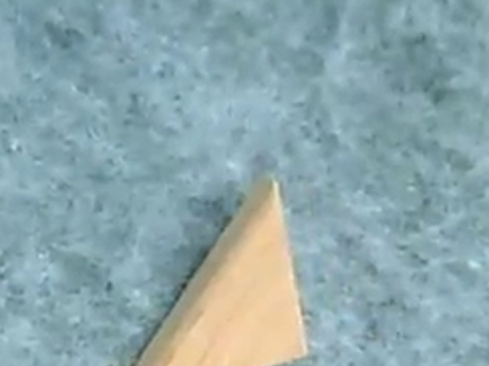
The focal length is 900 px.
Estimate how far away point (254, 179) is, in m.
0.159
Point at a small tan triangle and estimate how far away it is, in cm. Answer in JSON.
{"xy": [236, 326], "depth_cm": 16.2}
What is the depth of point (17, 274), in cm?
16.3
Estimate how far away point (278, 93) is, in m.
0.154
